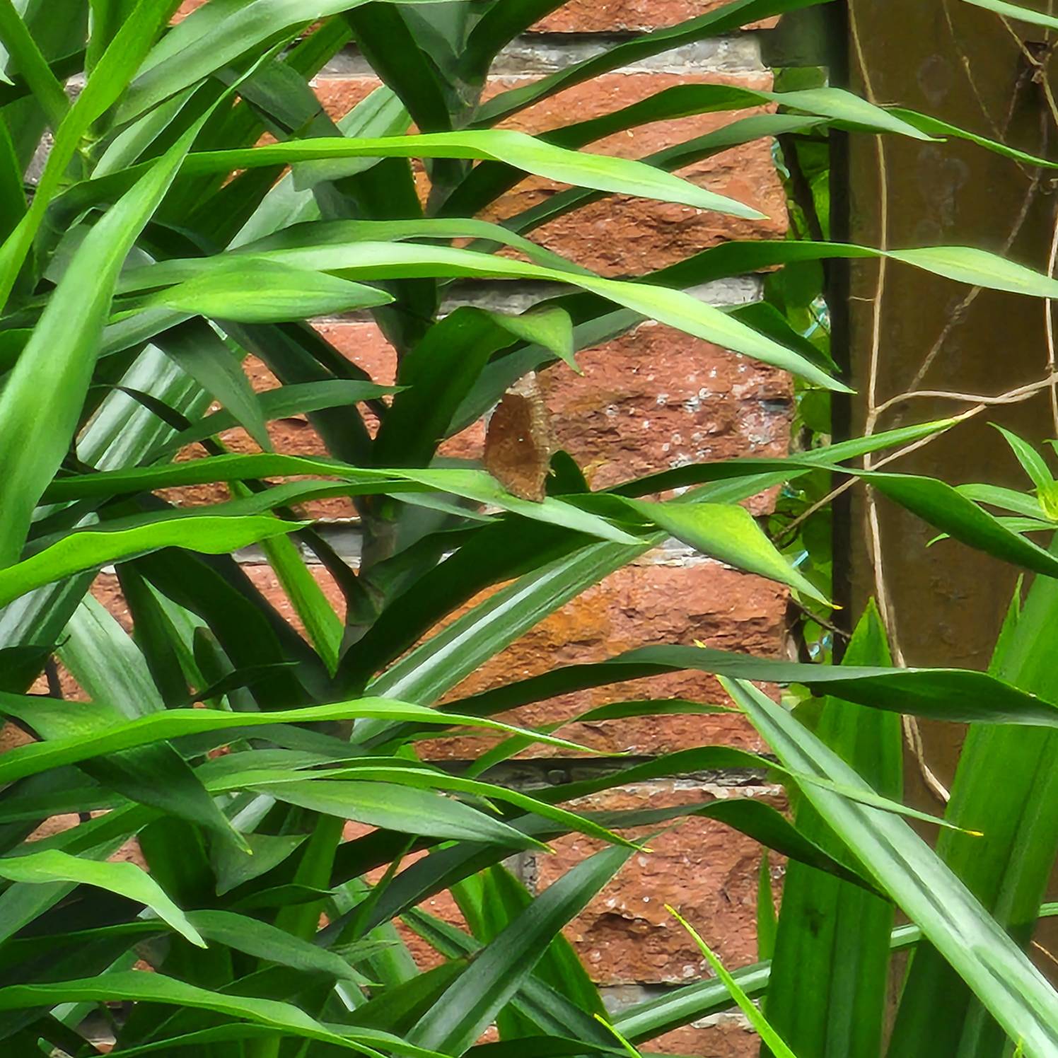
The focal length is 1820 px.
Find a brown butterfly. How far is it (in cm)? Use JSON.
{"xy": [520, 440], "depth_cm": 56.8}
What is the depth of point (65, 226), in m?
0.58
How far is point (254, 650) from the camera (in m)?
0.63
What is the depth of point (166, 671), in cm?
66.3
